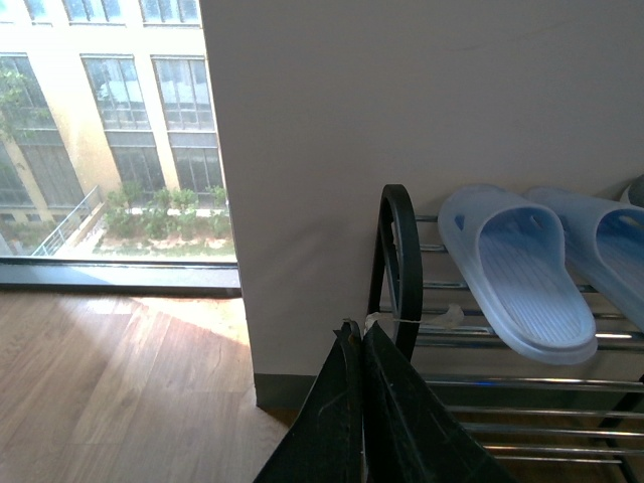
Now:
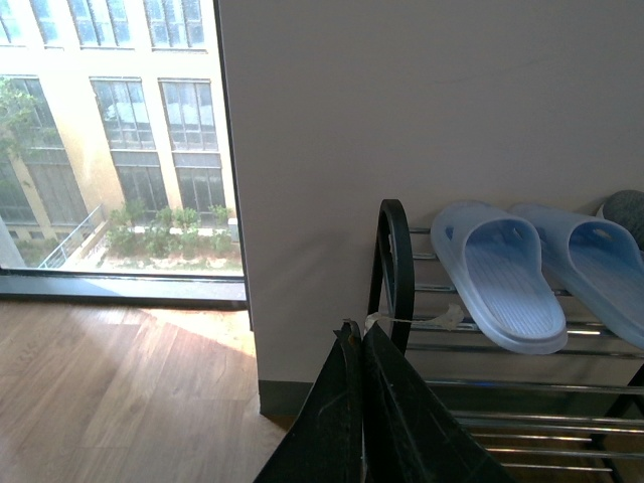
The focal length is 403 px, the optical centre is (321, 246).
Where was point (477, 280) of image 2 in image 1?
[492, 276]
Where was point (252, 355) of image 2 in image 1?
[247, 346]
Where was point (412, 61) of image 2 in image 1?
[420, 29]
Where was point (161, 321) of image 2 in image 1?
[153, 310]
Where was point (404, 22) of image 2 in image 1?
out of view
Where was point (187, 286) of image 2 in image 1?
[180, 273]
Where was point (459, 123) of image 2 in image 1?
[472, 100]
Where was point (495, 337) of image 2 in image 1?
[515, 344]
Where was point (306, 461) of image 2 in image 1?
on the gripper
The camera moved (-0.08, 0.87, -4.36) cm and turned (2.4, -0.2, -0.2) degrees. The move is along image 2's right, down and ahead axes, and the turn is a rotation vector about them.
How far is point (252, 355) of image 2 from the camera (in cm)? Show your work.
Same point in image 1: (247, 346)
Lens distortion: small
With the camera's turn undone = (247, 346) rotated by (-2.4, 0.2, 0.2) degrees = (247, 364)
Disparity in y = 364 - 355 = 9 px, too small to triangulate
Estimated depth ≈ 97.8 cm
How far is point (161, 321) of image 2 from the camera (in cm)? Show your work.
Same point in image 1: (153, 310)
Lens distortion: small
With the camera's turn undone = (153, 310) rotated by (-2.4, 0.2, 0.2) degrees = (153, 327)
Disparity in x = 153 - 161 = -8 px, too small to triangulate
Estimated depth ≈ 108.1 cm
